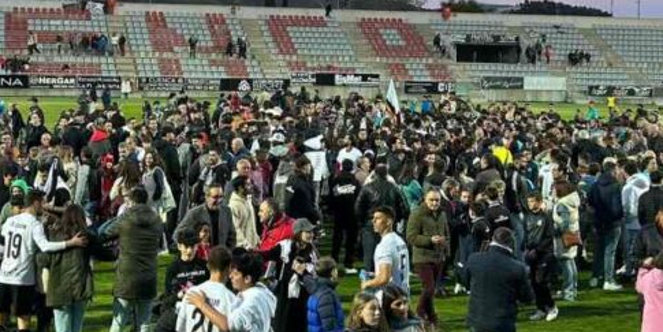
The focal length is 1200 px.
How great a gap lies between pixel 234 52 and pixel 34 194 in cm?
5418

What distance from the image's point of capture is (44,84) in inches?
2044

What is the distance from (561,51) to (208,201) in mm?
60415

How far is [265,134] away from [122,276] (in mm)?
10359

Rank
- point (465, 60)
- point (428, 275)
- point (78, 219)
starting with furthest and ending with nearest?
1. point (465, 60)
2. point (428, 275)
3. point (78, 219)

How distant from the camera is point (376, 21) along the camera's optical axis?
233 feet

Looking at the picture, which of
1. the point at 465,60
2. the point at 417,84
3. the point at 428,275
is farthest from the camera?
the point at 465,60

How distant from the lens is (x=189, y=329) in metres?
7.93

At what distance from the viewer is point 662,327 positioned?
9.61 meters

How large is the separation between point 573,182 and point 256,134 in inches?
260

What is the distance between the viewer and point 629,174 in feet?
57.6

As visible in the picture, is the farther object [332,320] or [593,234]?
[593,234]

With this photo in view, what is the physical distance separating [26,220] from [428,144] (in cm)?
931

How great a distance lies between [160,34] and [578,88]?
2233 cm

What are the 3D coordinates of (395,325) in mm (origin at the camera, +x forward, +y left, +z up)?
(7597, -401, -1002)

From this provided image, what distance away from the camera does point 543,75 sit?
63723 millimetres

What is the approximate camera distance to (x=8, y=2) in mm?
68671

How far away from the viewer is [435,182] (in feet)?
49.5

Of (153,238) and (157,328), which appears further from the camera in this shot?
(153,238)

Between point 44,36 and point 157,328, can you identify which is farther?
point 44,36

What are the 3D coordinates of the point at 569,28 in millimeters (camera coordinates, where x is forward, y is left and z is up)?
(72829, -14292, 8316)

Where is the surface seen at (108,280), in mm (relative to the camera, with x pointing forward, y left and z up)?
(15029, 2795, -1440)

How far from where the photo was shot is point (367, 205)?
1449 cm
